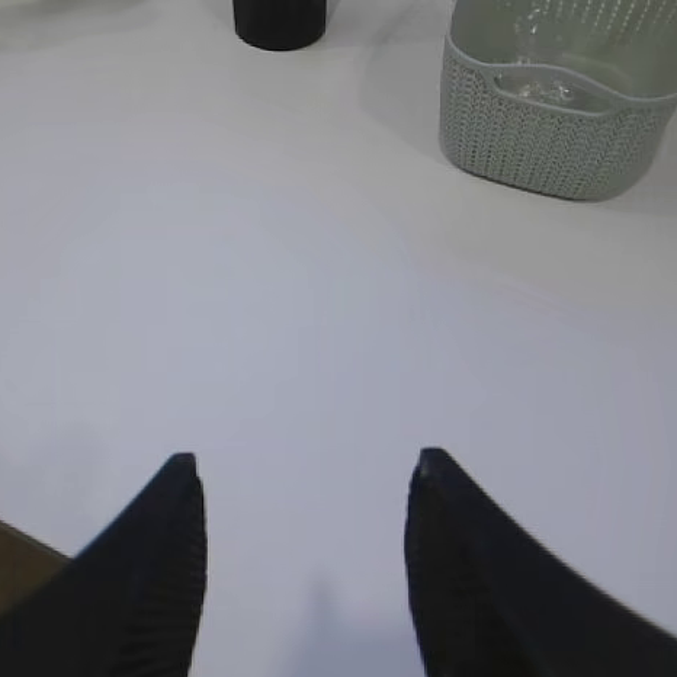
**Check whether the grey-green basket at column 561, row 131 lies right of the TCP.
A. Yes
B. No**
A. Yes

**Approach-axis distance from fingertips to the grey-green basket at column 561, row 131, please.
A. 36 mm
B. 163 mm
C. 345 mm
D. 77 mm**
C. 345 mm

